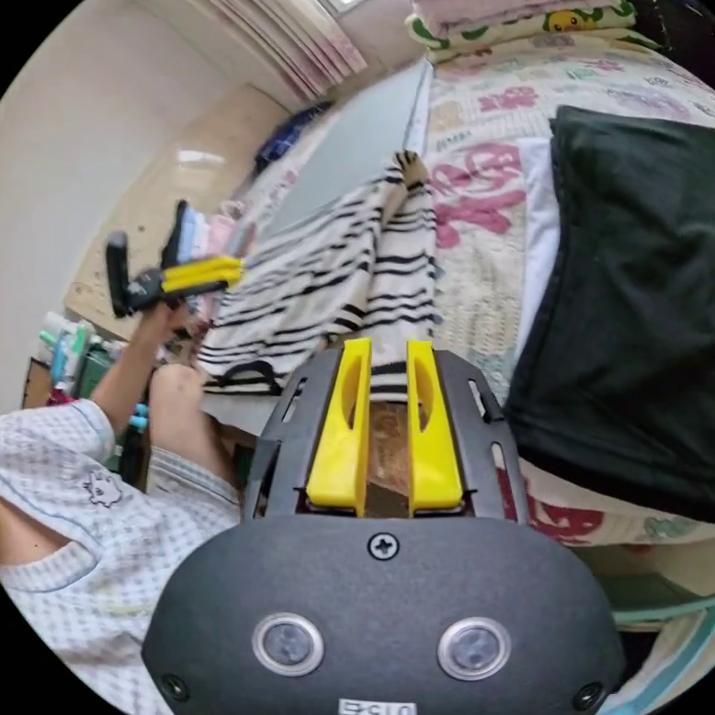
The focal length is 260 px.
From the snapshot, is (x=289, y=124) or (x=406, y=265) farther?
(x=289, y=124)

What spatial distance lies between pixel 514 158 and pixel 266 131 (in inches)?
82.15

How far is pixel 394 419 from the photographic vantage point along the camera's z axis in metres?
0.278

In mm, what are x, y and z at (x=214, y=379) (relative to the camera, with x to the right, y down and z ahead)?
(-316, 49, 528)

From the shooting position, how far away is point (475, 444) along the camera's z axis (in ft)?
0.223

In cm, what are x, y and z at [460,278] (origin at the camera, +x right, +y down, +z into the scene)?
(12.1, -9.3, 28.0)

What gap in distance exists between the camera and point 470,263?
280 mm

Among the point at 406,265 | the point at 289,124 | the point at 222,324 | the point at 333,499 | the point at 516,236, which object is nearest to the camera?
the point at 333,499

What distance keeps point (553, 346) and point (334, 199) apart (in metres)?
0.511

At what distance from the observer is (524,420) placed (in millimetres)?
161

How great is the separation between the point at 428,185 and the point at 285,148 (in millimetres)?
1457

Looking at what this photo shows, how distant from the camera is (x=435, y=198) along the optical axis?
1.153 ft

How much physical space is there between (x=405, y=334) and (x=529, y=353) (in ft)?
0.437

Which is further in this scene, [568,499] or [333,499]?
[568,499]

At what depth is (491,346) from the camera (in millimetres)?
230

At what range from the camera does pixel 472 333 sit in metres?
0.246

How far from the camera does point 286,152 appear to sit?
124.2 centimetres

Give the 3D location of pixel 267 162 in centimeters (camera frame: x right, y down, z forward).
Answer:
(-61.7, -125.7, 135.9)

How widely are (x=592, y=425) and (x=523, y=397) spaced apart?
0.183ft

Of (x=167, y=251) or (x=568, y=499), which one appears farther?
(x=167, y=251)

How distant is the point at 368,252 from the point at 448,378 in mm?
285

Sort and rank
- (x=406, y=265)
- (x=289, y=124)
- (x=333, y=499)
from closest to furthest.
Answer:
1. (x=333, y=499)
2. (x=406, y=265)
3. (x=289, y=124)

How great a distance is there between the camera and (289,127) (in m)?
1.302
